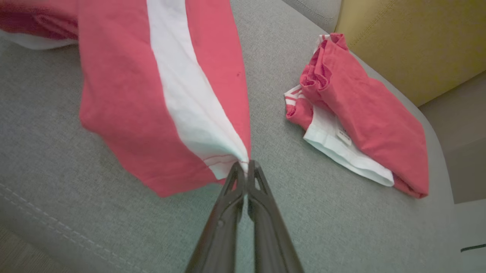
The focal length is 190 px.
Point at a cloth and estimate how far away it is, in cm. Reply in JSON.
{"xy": [384, 129], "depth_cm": 22.3}
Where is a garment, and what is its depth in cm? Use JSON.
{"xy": [326, 135], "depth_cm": 19.8}
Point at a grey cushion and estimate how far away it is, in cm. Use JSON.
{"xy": [78, 207], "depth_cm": 13.2}
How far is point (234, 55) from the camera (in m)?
0.148
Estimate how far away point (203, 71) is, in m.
0.133
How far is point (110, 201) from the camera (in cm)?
13.8
